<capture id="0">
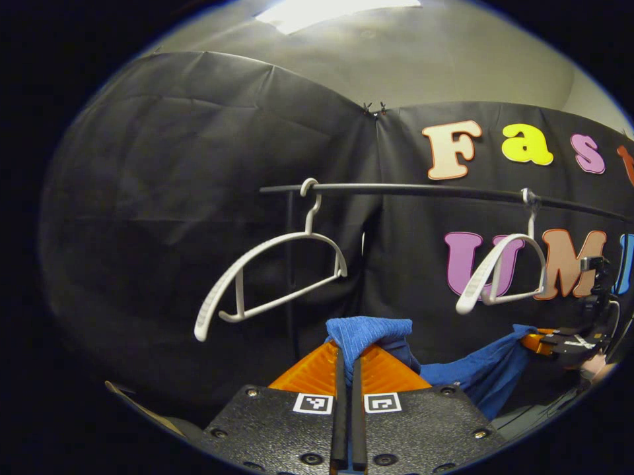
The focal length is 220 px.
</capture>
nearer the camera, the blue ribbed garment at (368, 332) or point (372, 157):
The blue ribbed garment at (368, 332).
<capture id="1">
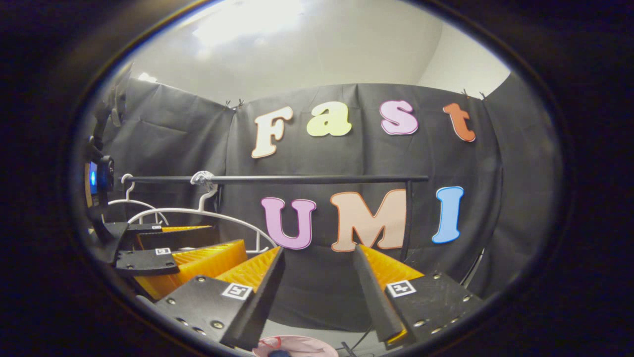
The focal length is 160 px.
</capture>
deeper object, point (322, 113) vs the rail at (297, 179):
Point (322, 113).
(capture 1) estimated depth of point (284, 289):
0.71 m.
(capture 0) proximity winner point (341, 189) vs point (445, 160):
Point (341, 189).
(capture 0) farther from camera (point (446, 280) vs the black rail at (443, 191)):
Point (446, 280).
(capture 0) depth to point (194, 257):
0.44 m.
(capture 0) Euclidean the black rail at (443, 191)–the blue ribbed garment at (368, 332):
0.23 m.
